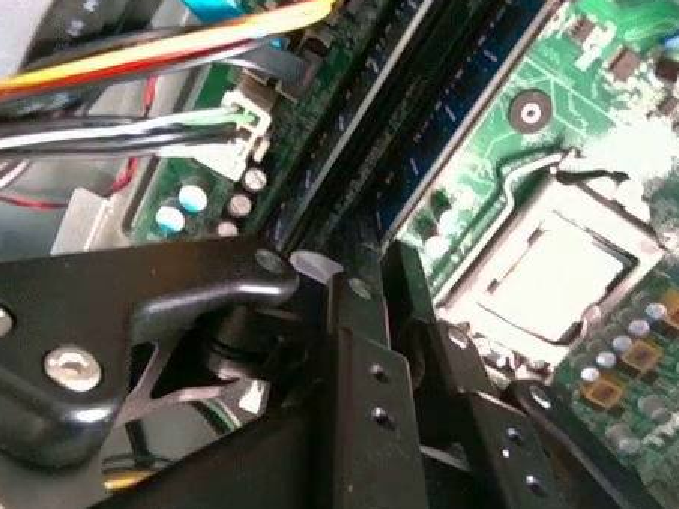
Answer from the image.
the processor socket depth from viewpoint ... 17.8 cm.
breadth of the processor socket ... 5.5 cm.
